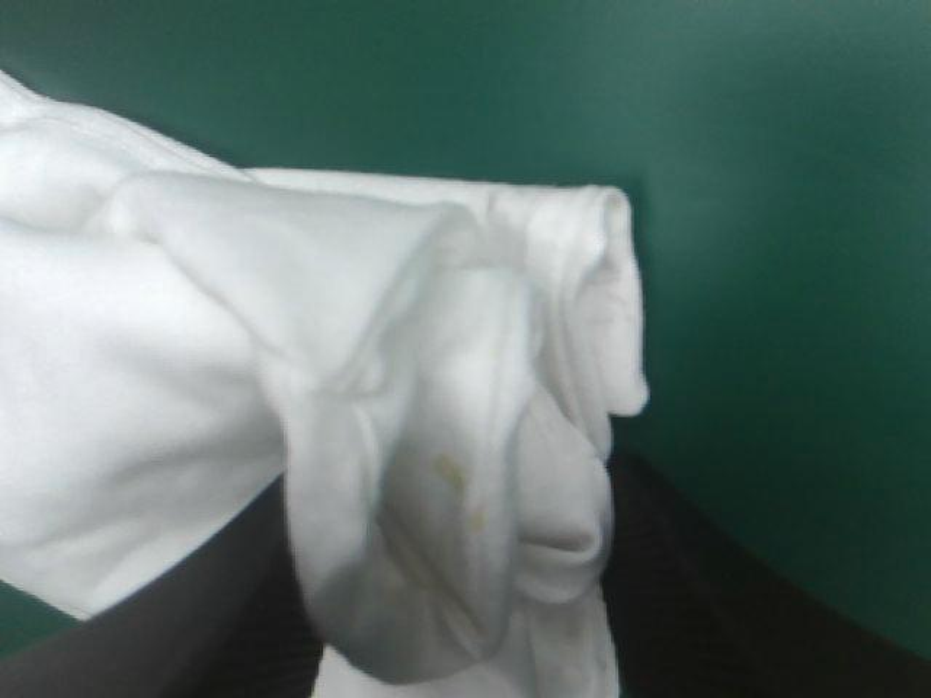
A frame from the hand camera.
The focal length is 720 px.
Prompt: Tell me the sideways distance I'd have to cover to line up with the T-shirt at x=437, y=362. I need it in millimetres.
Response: 5 mm to the left

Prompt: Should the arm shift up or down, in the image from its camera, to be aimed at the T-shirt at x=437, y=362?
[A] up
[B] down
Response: [A] up

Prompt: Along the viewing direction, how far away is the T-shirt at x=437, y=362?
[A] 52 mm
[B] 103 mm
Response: [B] 103 mm

